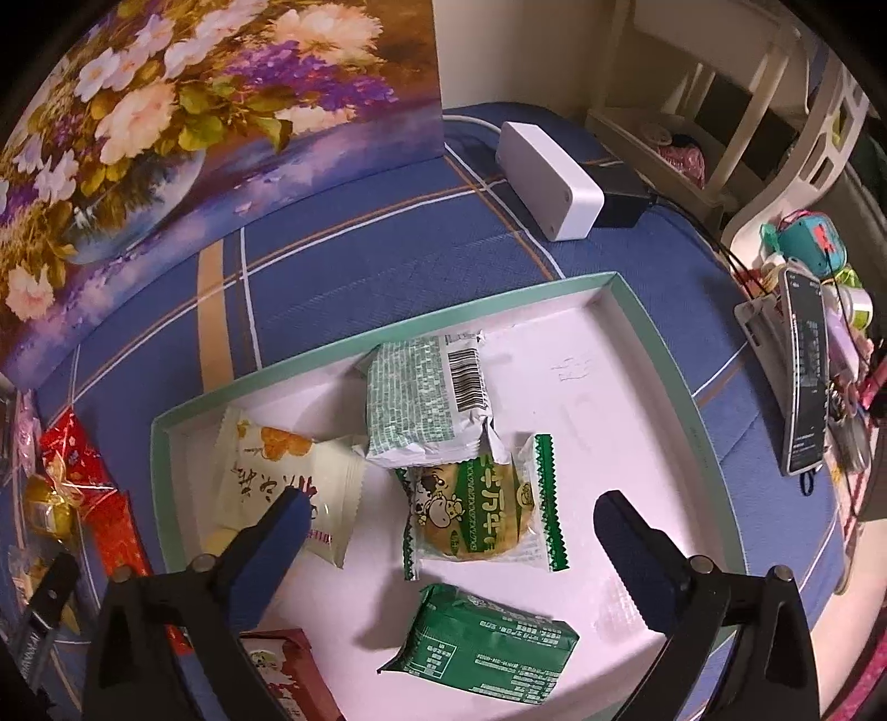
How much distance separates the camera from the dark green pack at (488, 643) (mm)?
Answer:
115
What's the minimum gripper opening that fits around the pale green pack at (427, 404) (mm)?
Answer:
52
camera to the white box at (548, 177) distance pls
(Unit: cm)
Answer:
19.8
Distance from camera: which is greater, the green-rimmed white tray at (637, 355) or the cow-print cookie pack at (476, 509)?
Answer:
green-rimmed white tray
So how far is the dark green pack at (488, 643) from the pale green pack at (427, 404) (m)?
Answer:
0.108
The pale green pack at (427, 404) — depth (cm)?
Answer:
13.9
